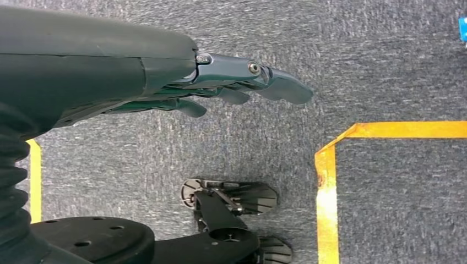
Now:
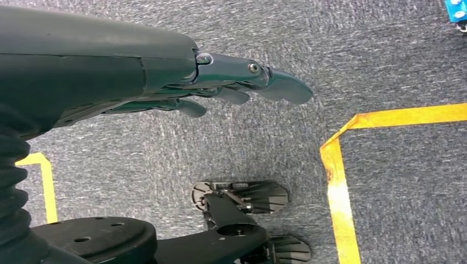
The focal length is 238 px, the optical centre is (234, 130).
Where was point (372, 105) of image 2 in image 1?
[372, 116]
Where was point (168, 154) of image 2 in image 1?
[163, 148]
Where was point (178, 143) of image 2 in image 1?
[173, 138]
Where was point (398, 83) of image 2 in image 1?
[400, 96]
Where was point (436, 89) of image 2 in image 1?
[436, 105]
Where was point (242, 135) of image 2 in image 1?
[239, 135]
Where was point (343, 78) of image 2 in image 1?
[347, 87]
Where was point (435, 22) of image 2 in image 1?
[445, 39]
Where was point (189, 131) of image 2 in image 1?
[186, 127]
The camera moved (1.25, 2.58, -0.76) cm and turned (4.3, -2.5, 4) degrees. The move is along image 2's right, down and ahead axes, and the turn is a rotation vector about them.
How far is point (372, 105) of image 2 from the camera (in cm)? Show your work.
Match in image 1: (372, 116)
Lens distortion: small
With the camera's turn undone = (372, 116) rotated by (-4.3, 2.5, -4) degrees = (385, 124)
Disparity in y = 124 - 105 = 19 px
Pixels from centre = 124 - 130 = -6 px
Depth = (focal length * move down - pixels from centre * move ahead) / disparity = (238 * 2.58 - (-6) * (-0.76)) / 19 = (614.04 - 4.56) / 19 = 609.48 / 19 = 32.1 cm
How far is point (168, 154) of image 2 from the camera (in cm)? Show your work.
Match in image 1: (163, 148)
Lens distortion: small
With the camera's turn undone = (163, 148) rotated by (-4.3, 2.5, -4) degrees = (176, 170)
Disparity in y = 170 - 154 = 16 px
Pixels from centre = 170 - 130 = 40 px
Depth = (focal length * move down - pixels from centre * move ahead) / disparity = (238 * 2.58 - 40 * (-0.76)) / 16 = (614.04 - (-30.4)) / 16 = 644.44 / 16 = 40.3 cm
